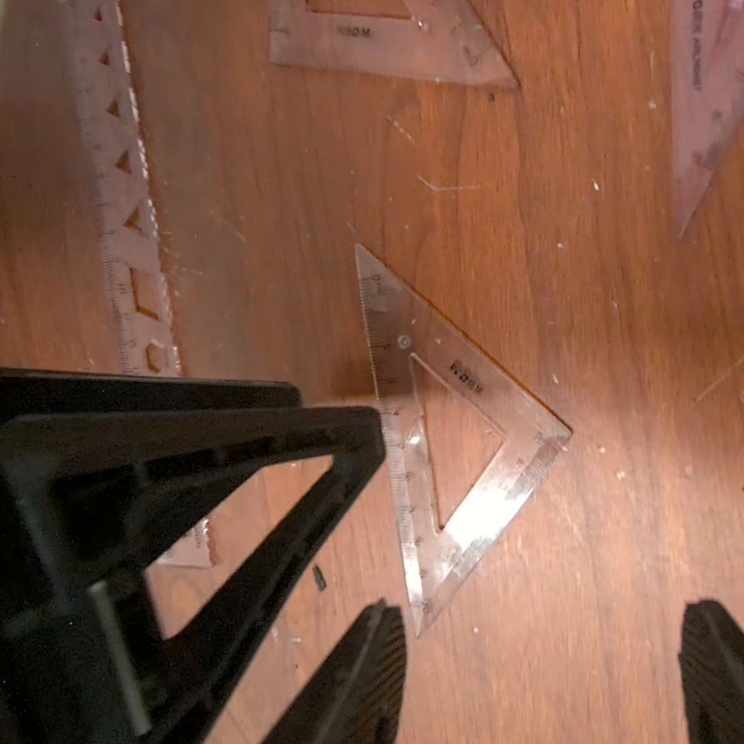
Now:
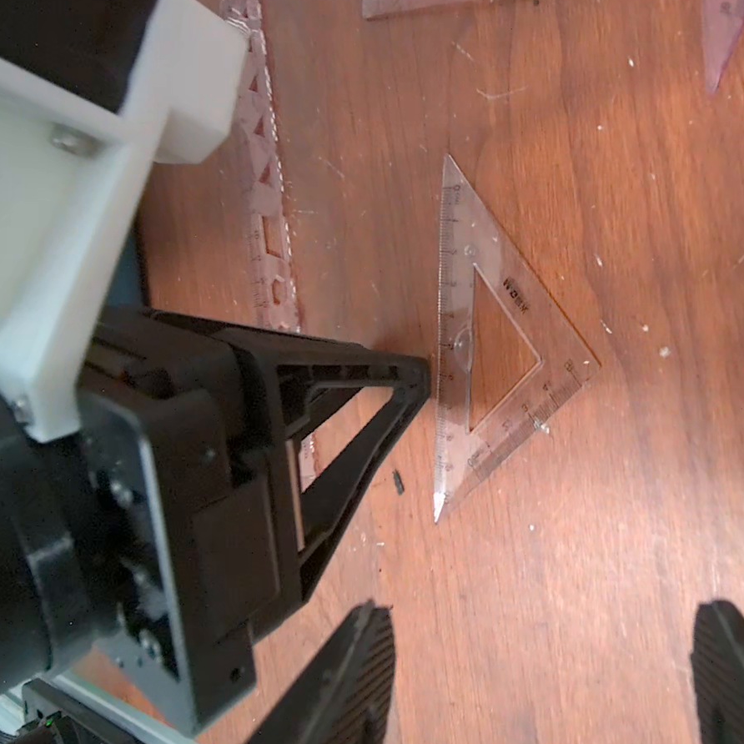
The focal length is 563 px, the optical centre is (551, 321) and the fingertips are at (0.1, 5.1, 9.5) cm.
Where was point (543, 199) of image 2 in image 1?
[495, 308]
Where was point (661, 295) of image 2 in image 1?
[618, 421]
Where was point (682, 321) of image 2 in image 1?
[639, 447]
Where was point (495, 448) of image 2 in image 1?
[442, 563]
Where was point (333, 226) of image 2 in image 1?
[230, 293]
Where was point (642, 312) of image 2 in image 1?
[599, 434]
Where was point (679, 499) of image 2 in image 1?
[629, 610]
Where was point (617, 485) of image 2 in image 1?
[568, 593]
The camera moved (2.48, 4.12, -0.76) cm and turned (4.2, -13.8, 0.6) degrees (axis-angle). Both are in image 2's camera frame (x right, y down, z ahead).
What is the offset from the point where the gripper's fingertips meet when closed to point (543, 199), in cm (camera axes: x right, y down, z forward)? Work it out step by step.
Match in image 1: (495, 308)
Lens distortion: small
With the camera's turn undone = (495, 308) rotated by (-4.2, 13.8, -0.6) degrees = (631, 349)
Disparity in y = 349 - 199 = 150 px
Pixels from centre = 349 - 321 = 28 px
Depth = (focal length × move down - pixels from centre × move ahead) / disparity = (563 × 4.12 - 28 × (-0.76)) / 150 = (2319.56 - (-21.28)) / 150 = 2340.84 / 150 = 15.6 cm
Right of the camera ≈ -0.2 cm
Down from the camera ≈ -3.1 cm
Offset = (right, down, depth) - fingertips = (-0.2, -3.1, 15.6) - (0.1, 5.1, 9.5) = (-0.3, -8.2, 6.1) cm
Is that point where the fingertips would close? no
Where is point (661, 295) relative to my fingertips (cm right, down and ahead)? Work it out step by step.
Match in image 1: (618, 421)
Lens distortion: small
With the camera's turn undone = (618, 421) rotated by (-4.2, 13.8, -0.6) degrees = (766, 470)
Disparity in y = 470 - 295 = 175 px
Pixels from centre = 470 - 321 = 149 px
Depth = (focal length × move down - pixels from centre × move ahead) / disparity = (563 × 4.12 - 149 × (-0.76)) / 175 = (2319.56 - (-113.24)) / 175 = 2432.8 / 175 = 13.9 cm
Right of the camera = (x - centre x) × depth / focal length = (661 - 551) × 13.9 / 563 = 2.7 cm
Down from the camera = (y - centre y) × depth / focal length = (295 - 321) × 13.9 / 563 = -0.6 cm
Offset = (right, down, depth) - fingertips = (2.7, -0.6, 13.9) - (0.1, 5.1, 9.5) = (2.6, -5.7, 4.4) cm
Is that point where the fingertips would close? no
